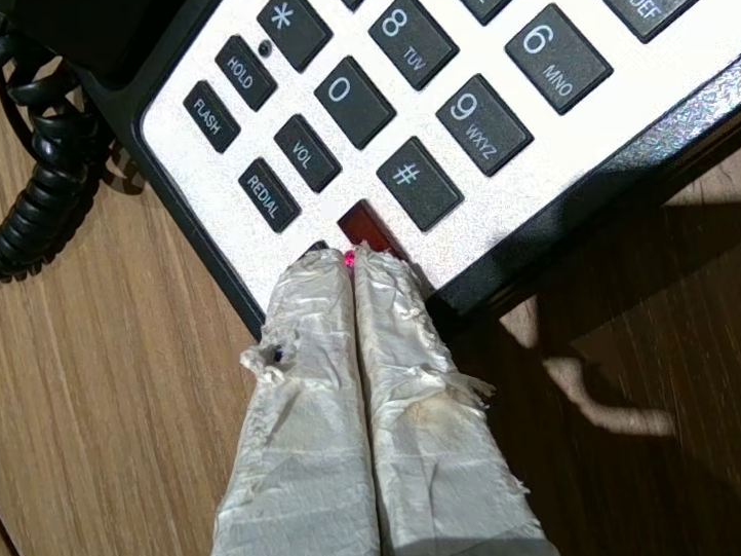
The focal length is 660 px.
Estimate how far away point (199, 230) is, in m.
0.150
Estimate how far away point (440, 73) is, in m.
0.117
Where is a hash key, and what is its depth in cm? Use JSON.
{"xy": [420, 184], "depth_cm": 12.1}
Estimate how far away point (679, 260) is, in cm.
13.7
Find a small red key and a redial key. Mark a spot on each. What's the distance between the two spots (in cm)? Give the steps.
Small red key: at (362, 225), depth ~ 12.9 cm
Redial key: at (267, 196), depth ~ 13.9 cm
Difference across the image ~ 2.0 cm
Depth difference = 13.9 - 12.9 = 1.0 cm
Total distance = sqrt(difference across the image**2 + depth difference**2) = sqrt(2.0**2 + 1.0**2) = 2.2 cm
